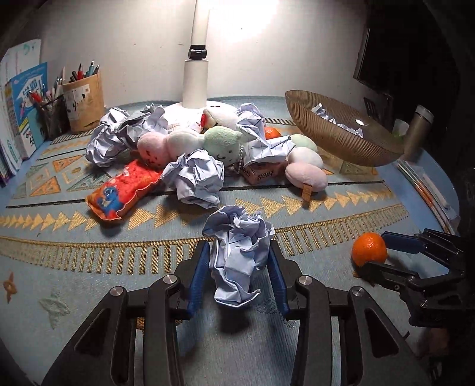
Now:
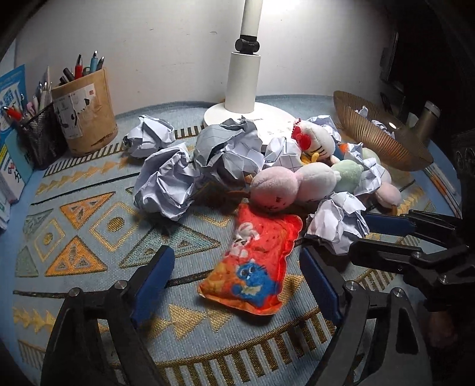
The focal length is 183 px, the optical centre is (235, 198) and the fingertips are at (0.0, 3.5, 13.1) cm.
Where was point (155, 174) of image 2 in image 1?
[95, 137]
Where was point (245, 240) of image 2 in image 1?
[118, 174]
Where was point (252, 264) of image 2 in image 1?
[114, 188]
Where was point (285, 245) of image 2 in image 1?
[143, 184]
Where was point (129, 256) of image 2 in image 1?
[73, 186]
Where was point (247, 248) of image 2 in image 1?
[116, 179]
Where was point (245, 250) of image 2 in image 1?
[115, 179]
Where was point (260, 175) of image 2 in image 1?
[141, 137]
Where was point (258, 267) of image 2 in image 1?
[115, 190]
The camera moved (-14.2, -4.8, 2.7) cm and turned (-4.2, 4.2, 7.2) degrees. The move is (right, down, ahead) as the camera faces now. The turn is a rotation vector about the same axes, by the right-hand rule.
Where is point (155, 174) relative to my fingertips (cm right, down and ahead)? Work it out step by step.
In image 1: (95, 137)
Lens distortion: too large to triangulate
Depth ~ 12.9 cm
Right of the camera ~ -6.1 cm
Down from the camera ~ -1.8 cm
From the fingertips = (right, down, depth) - fingertips = (-6.1, -1.8, 12.9) - (0.0, 3.5, 13.1) = (-6.1, -5.3, -0.2) cm
Between the fingers? no
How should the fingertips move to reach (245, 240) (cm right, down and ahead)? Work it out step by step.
In image 1: (118, 174)
Lens distortion: too large to triangulate
Depth ~ 12.0 cm
Right of the camera = (x - centre x) * depth / focal length = (245 - 235) * 12.0 / 183 = 0.7 cm
Down from the camera = (y - centre y) * depth / focal length = (240 - 198) * 12.0 / 183 = 2.8 cm
From the fingertips = (right, down, depth) - fingertips = (0.7, 2.8, 12.0) - (0.0, 3.5, 13.1) = (0.7, -0.7, -1.1) cm
Between the fingers? yes
